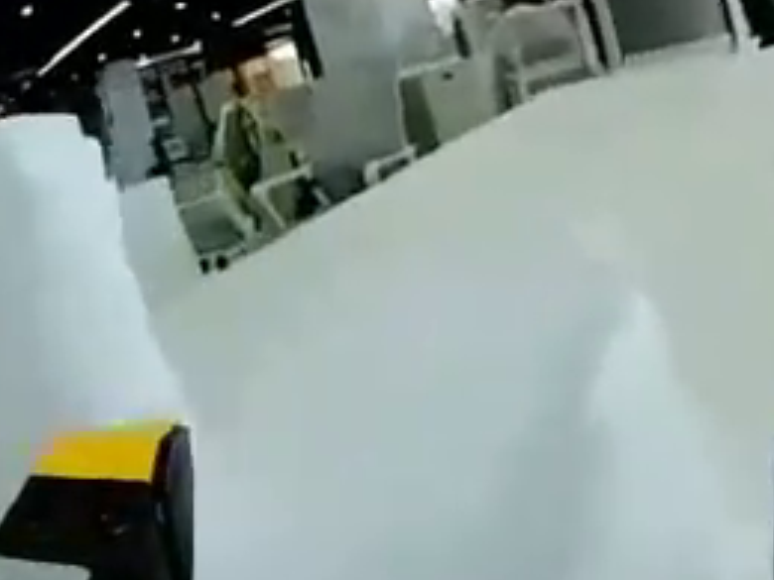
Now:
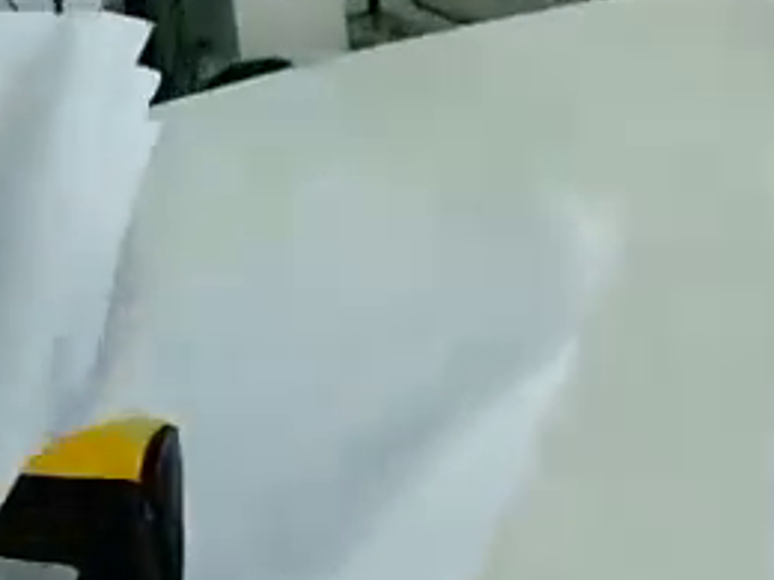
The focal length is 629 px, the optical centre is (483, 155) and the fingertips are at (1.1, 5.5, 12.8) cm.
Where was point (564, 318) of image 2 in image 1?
[615, 284]
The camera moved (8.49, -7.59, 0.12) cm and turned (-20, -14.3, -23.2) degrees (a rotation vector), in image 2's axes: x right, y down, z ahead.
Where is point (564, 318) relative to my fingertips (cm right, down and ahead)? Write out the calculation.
Same point in image 1: (615, 284)
Lens distortion: small
With the camera's turn undone = (615, 284) rotated by (20, 14.3, 23.2) degrees = (761, 145)
Shift in x = 761 - 564 = 197 px
Pixels from centre = 761 - 483 = 278 px
Depth = (focal length * move right - pixels from centre * move ahead) / shift = (629 * 8.49 - 278 * 0.12) / 197 = (5340.21 - 33.36) / 197 = 5306.85 / 197 = 26.9 cm
Right of the camera ~ 3.6 cm
Down from the camera ~ 7.2 cm
Offset = (right, down, depth) - fingertips = (3.6, 7.2, 26.9) - (1.1, 5.5, 12.8) = (2.5, 1.7, 14.1) cm
Is that point where the fingertips would close? no
